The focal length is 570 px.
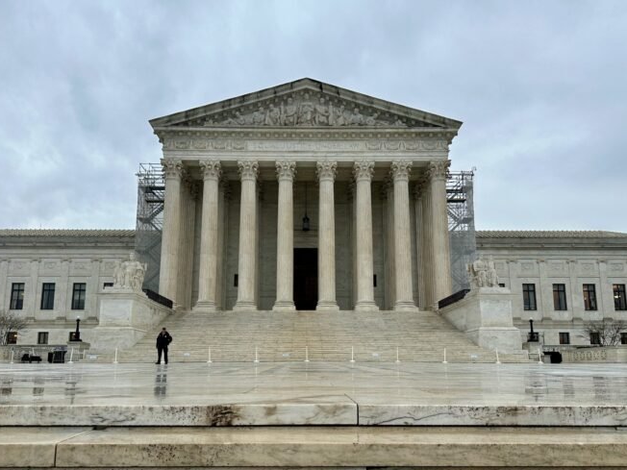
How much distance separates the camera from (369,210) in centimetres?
4025

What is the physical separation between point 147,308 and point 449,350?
54.4 ft

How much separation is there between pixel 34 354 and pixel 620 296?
50930 mm

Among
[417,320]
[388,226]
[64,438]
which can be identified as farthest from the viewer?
[388,226]

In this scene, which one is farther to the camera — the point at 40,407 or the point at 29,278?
the point at 29,278

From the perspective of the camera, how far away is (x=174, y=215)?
39405mm

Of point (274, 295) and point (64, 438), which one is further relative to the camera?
point (274, 295)

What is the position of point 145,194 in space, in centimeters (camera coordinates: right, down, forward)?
(-1370, -330, 4660)

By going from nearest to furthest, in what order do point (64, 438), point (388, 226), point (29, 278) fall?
1. point (64, 438)
2. point (388, 226)
3. point (29, 278)

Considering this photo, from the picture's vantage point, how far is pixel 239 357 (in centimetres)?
2709

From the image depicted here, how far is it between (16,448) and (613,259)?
60.6m

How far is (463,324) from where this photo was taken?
32.8 meters

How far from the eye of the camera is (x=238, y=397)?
562 centimetres

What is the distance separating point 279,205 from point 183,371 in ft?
85.7

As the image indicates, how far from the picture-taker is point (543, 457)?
380cm

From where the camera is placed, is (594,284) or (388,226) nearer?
(388,226)

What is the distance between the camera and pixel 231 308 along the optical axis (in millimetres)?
44146

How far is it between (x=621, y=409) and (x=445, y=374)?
8284 millimetres

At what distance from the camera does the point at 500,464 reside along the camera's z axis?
12.4ft

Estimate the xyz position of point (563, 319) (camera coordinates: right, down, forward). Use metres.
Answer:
(23.58, 7.99, 54.19)

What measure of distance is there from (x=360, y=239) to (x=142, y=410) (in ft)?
117

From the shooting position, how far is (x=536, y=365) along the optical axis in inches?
952

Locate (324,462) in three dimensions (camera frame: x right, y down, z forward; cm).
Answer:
(7, 150, 376)
